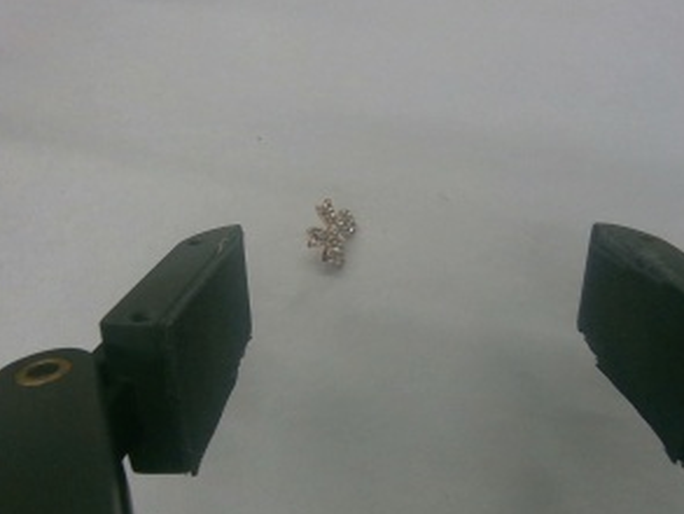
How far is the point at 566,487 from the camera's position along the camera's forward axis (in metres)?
0.107

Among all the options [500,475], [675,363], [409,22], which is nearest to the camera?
[675,363]

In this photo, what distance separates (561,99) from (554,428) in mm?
102

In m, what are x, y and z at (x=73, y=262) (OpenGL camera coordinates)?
(-0.074, -0.002, -0.146)

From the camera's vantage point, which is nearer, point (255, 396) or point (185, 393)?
point (185, 393)

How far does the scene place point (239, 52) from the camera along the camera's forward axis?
0.588 ft

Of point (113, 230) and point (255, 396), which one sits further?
point (113, 230)

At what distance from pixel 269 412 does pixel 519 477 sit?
2.31 inches

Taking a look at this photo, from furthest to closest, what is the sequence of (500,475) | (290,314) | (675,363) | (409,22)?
1. (409,22)
2. (290,314)
3. (500,475)
4. (675,363)

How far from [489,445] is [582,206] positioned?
7.1 cm

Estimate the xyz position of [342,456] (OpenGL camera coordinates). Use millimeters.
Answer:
(0, -45, -115)

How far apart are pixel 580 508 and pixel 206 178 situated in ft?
0.427

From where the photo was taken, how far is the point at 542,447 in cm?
11.1

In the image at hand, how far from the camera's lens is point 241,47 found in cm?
18.0

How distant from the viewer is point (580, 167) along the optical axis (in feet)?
0.474

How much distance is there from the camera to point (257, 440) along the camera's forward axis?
0.389 ft

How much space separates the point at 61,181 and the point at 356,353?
0.106 meters

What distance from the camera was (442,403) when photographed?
0.118 m

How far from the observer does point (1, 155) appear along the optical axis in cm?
16.7

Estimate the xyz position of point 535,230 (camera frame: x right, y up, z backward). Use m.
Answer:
(0.054, 0.007, -0.136)

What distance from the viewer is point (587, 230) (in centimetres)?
13.5

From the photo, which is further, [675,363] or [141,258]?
[141,258]

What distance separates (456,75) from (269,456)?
12.8 centimetres
